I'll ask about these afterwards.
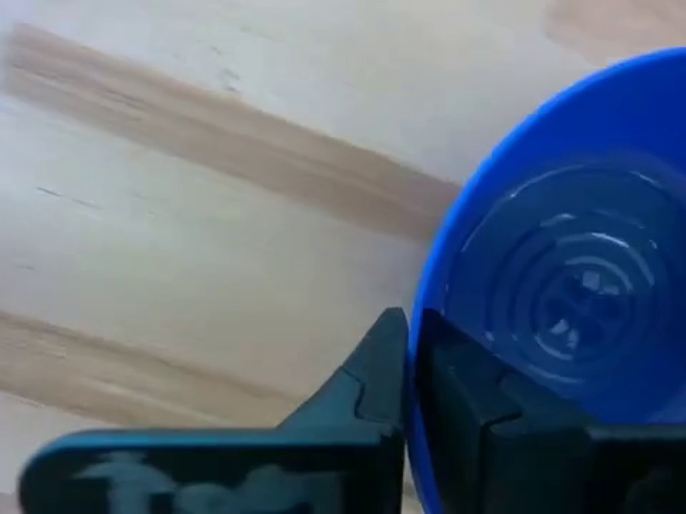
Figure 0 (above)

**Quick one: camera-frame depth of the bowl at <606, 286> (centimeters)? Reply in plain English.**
That's 12.9 cm.

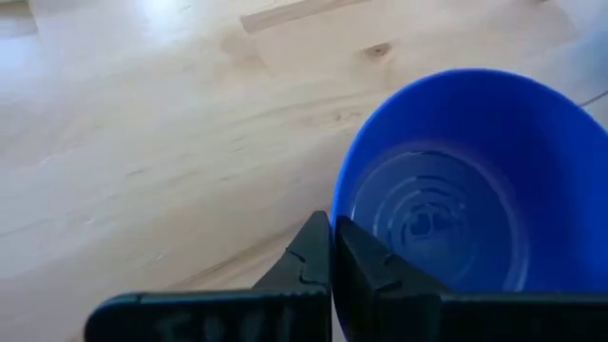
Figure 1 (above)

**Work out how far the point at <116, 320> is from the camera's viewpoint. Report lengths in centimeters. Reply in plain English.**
The depth is 3.6 cm.

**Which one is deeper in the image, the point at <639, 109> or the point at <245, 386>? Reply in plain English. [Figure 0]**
the point at <245, 386>

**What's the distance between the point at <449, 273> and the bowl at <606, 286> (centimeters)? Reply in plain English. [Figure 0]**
Approximately 4.8 cm.

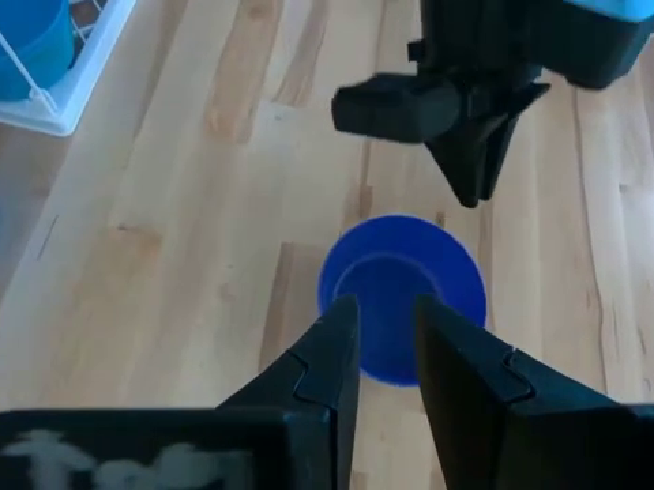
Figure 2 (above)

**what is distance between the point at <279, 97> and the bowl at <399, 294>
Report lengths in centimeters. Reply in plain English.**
My estimate is 20.4 cm.

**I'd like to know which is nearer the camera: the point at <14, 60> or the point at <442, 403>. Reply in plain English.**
The point at <442, 403> is closest.

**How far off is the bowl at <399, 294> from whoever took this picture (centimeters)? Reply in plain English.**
Estimated at 34.5 cm.

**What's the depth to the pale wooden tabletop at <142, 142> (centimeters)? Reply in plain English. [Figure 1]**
Roughly 14.1 cm.

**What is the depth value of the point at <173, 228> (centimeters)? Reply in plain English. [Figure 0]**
That's 13.0 cm.

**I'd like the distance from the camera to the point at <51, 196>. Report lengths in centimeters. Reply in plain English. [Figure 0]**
Somewhere near 13.1 cm.

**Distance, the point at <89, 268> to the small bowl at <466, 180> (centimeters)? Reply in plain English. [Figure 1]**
16.8 cm

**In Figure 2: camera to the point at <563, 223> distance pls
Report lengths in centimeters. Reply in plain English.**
About 38.8 cm from the camera.

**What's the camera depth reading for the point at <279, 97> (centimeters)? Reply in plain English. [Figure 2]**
It's about 39.7 cm away.

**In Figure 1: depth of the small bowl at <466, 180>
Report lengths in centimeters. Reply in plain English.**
Its depth is about 14.4 cm.

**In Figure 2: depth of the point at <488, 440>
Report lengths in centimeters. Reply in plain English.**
The camera is 6.3 cm from the point at <488, 440>.

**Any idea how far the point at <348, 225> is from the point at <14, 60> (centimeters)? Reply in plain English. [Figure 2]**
I get 25.1 cm.

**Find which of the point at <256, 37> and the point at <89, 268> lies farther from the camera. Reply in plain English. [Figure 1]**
Farther: the point at <256, 37>

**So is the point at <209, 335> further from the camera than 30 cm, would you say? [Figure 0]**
Nope.

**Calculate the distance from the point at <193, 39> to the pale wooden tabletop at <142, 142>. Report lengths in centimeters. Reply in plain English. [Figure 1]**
That's roughly 6.3 cm.

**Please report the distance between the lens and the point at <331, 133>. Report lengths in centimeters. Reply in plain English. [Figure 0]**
12.4 cm.

